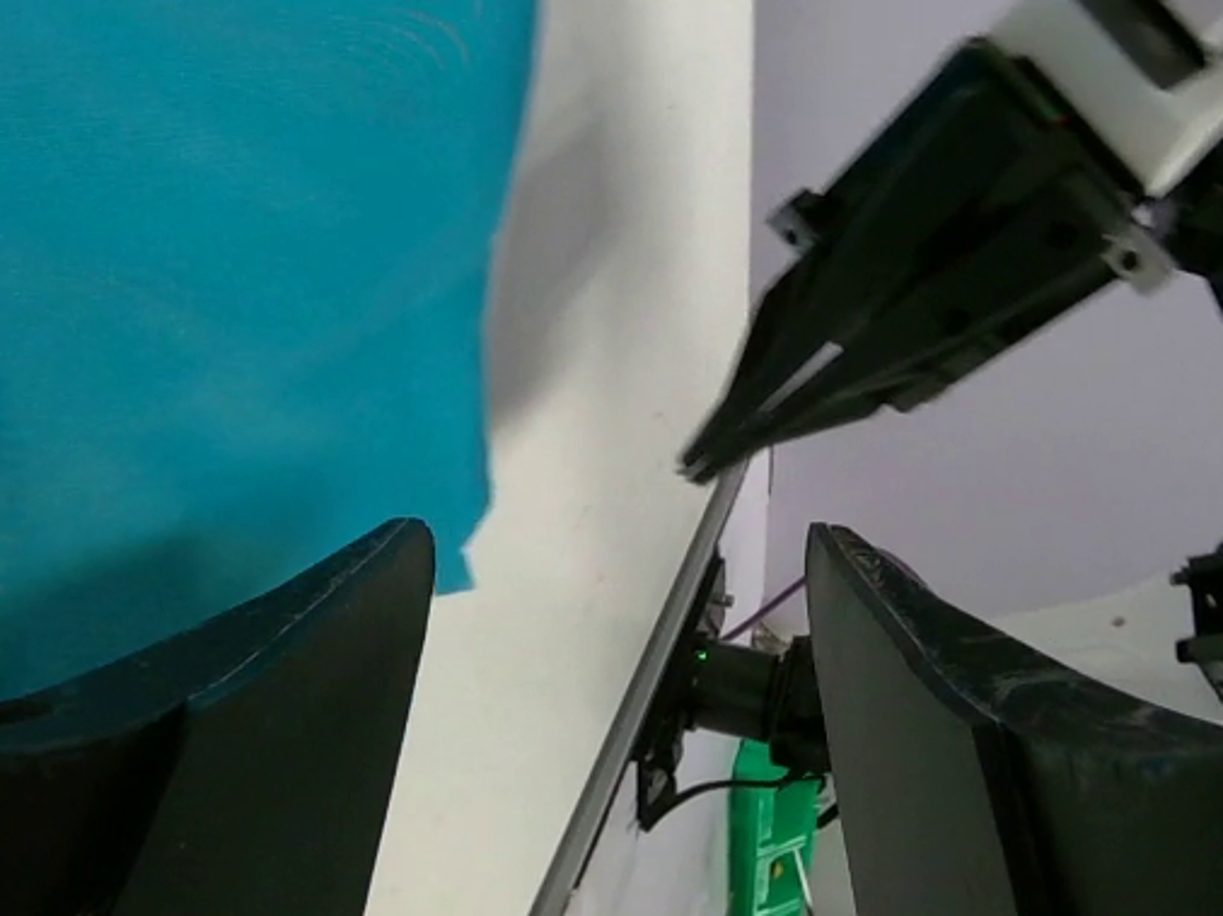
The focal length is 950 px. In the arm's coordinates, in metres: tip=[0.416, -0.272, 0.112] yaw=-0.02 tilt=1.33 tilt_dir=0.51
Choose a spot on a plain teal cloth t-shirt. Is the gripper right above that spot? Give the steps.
Plain teal cloth t-shirt: pixel (213, 83)
Where the gripper would land: (241, 492)
Offset right in the picture ≈ -0.002 m
Offset up in the picture ≈ 0.069 m
Picture right, in the arm's axes = (cos(yaw), sin(yaw)) = (cos(-0.02), sin(-0.02)) = (1.000, -0.020)
Picture up, in the arm's axes = (-sin(yaw), cos(yaw)) = (0.020, 1.000)
Move = offset right · picture right + offset up · picture up = -0.002 · (1.000, -0.020) + 0.069 · (0.020, 1.000) = (-0.001, 0.069) m
New position = tip + move = (0.416, -0.272) + (-0.001, 0.069) = (0.415, -0.203) m
Distance to move = √((-0.001)² + 0.069²) = 0.069 m
Lined up (within 0.02 m)? 0.069 ≥ 0.02, so no
